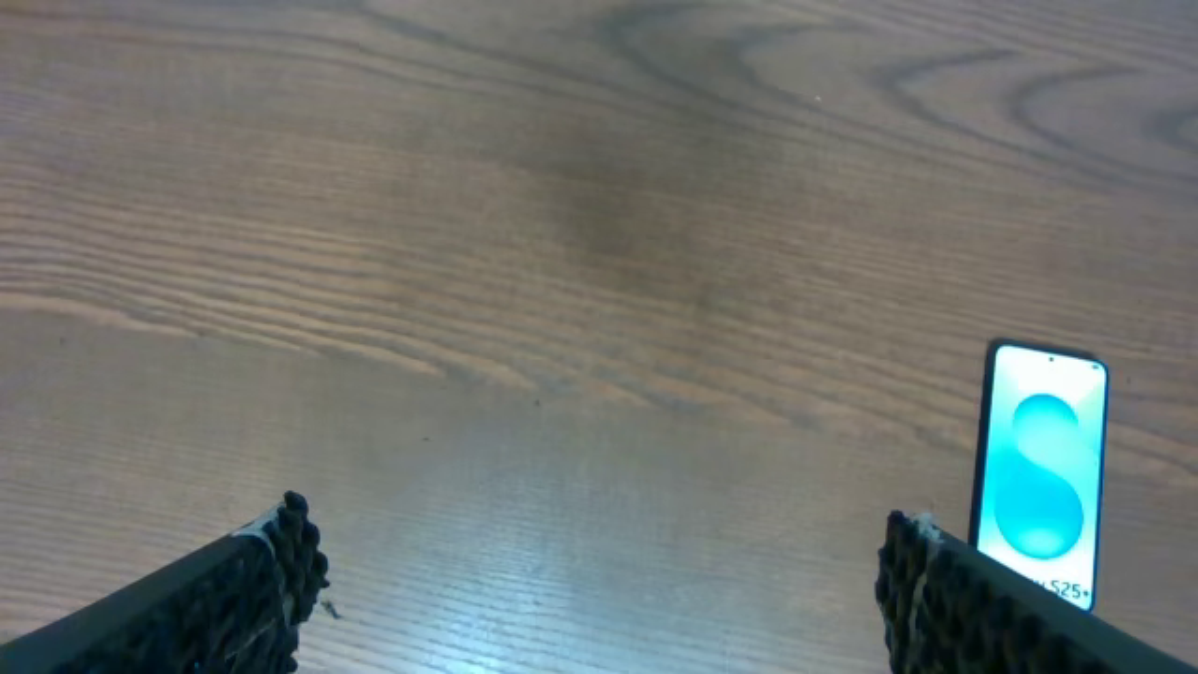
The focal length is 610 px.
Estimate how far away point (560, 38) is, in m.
0.420
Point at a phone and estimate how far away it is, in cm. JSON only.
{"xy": [1041, 429], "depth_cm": 38.0}
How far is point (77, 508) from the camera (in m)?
0.364
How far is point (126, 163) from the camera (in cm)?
39.7
